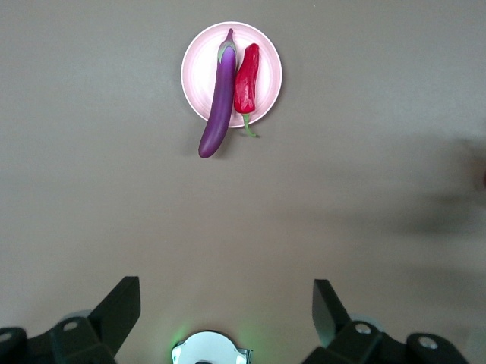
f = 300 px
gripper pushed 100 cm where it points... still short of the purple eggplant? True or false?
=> false
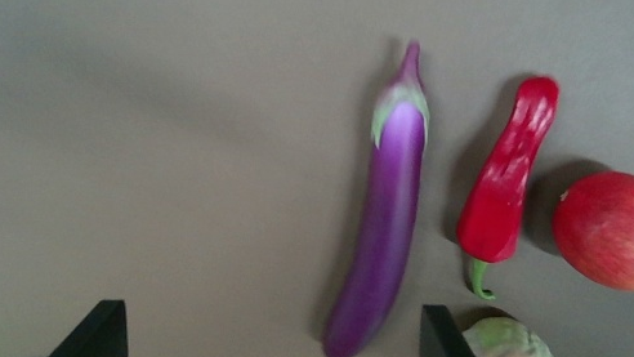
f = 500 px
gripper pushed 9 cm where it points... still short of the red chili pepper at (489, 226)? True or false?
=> true
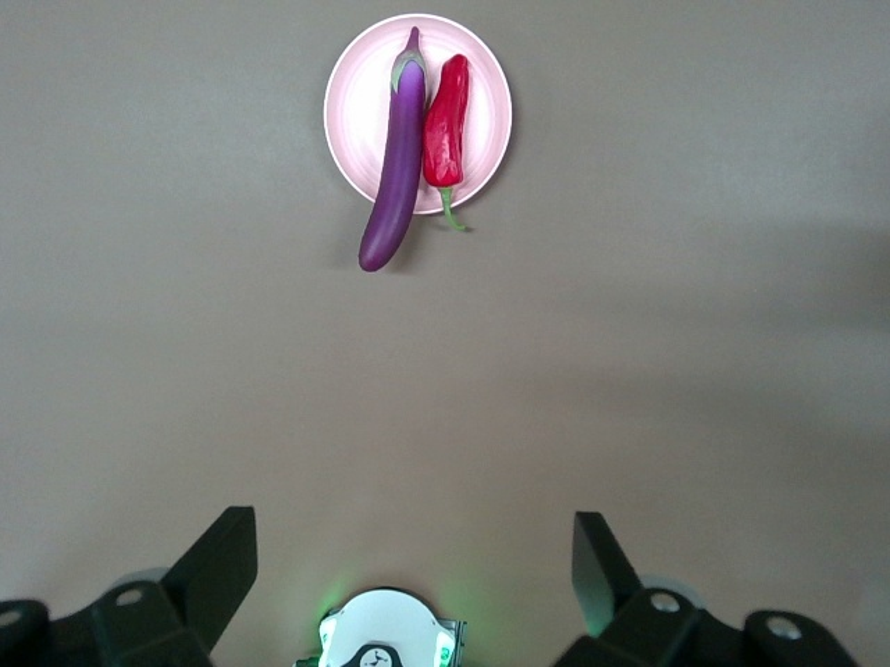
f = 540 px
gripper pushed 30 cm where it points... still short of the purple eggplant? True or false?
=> true
